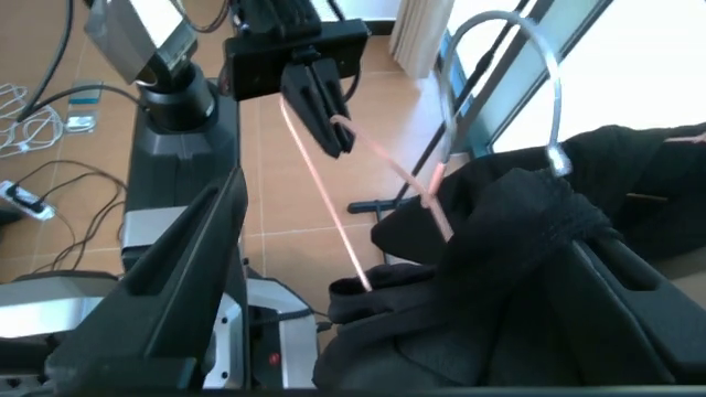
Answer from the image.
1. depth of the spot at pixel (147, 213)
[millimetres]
roughly 463 millimetres
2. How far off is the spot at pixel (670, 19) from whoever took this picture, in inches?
roughly 32.4 inches
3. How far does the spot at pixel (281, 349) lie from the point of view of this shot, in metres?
roughly 1.014 metres
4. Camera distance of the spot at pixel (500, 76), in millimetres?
roughly 1204 millimetres
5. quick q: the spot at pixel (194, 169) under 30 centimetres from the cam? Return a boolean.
false
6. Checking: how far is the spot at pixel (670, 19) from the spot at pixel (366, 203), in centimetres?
roughly 100.1 centimetres
